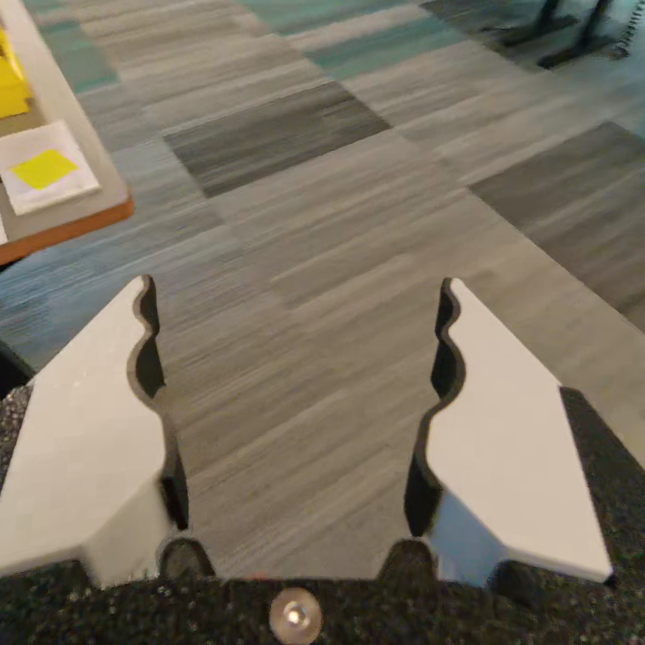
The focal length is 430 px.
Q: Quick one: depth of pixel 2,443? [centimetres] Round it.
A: ~7 centimetres
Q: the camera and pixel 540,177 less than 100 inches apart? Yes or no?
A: yes
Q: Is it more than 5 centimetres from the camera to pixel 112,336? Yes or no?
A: yes
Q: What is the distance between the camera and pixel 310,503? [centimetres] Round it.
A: ~108 centimetres
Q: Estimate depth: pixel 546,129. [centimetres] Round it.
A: ~202 centimetres
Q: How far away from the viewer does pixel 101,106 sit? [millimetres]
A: ~1922 millimetres
